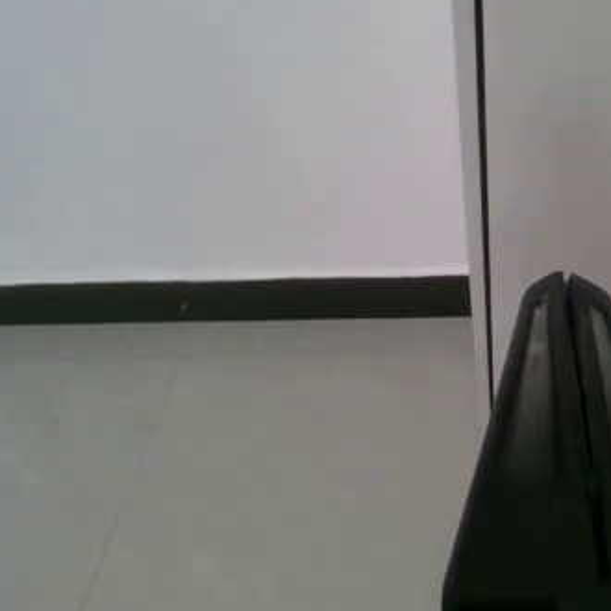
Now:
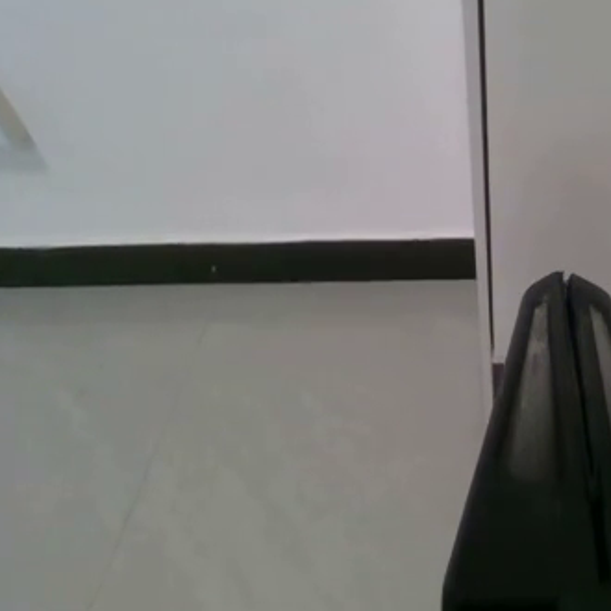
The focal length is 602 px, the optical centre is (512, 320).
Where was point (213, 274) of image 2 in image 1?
[183, 313]
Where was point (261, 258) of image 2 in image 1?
[236, 297]
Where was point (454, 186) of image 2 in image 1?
[449, 221]
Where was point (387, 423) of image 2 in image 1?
[373, 490]
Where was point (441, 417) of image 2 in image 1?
[433, 484]
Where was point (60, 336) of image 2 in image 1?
[13, 383]
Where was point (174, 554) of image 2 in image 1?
out of view
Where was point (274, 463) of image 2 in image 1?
[246, 539]
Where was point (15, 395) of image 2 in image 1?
out of view
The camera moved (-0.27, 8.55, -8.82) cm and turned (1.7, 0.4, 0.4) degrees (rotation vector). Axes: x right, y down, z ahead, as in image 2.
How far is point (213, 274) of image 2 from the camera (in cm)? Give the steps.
Same point in image 1: (183, 313)
Lens distortion: small
With the camera's turn undone = (183, 313) rotated by (-1.7, -0.4, -0.4) degrees = (177, 333)
Parallax in y = 333 − 274 = 59 px
Pixels from centre = 333 − 320 = 13 px
Depth = (focal length × move down − pixels from centre × move ahead) / parallax = (602 × 8.55 − 13 × (-8.82)) / 59 = (5147.1 − (-114.66)) / 59 = 5261.76 / 59 = 89.2 cm
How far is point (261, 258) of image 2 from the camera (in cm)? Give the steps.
Same point in image 1: (236, 297)
Lens distortion: small
With the camera's turn undone = (236, 297) rotated by (-1.7, -0.4, -0.4) degrees = (231, 317)
Parallax in y = 317 − 258 = 59 px
Pixels from centre = 317 − 320 = -3 px
Depth = (focal length × move down − pixels from centre × move ahead) / parallax = (602 × 8.55 − (-3) × (-8.82)) / 59 = (5147.1 − 26.46) / 59 = 5120.64 / 59 = 86.8 cm
